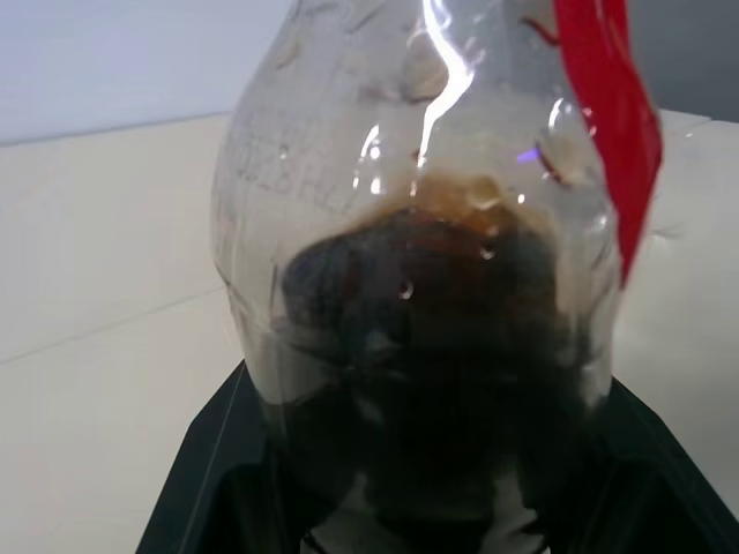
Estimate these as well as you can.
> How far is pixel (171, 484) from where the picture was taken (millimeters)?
About 62 mm.
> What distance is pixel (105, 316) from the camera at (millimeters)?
About 235 mm.
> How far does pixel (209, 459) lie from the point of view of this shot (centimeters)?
About 6.3 cm.
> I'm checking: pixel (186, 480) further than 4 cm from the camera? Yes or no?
Yes.
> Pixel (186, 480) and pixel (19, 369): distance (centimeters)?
About 19.4 cm.
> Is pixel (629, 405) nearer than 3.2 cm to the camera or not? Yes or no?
No.
